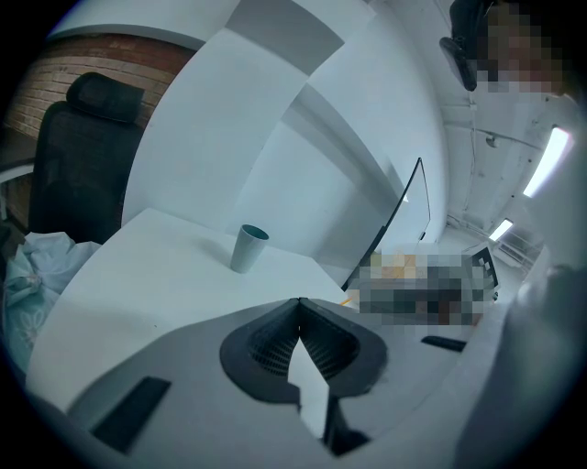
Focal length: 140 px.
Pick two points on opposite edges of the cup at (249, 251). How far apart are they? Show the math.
Actual size ≈ 6.4 cm
Endpoints: (235, 244), (258, 255)
Apparent size = √((258 - 235)² + (255 - 244)²) = 25 px
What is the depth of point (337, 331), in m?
0.066
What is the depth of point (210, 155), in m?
0.376
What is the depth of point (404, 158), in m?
0.850
